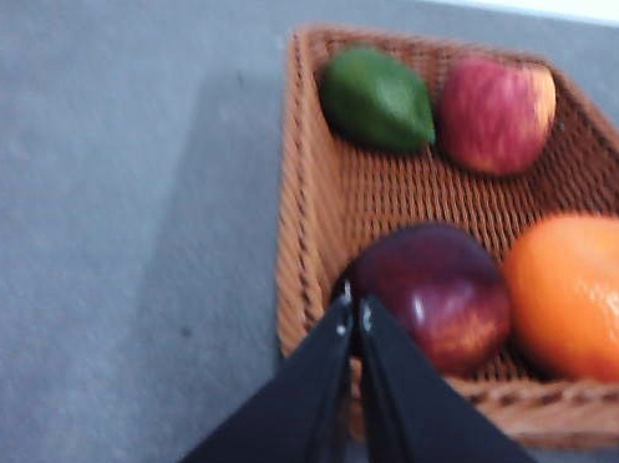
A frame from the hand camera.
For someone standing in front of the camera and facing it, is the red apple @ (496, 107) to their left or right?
left
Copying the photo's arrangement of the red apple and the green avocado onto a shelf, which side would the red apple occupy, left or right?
right
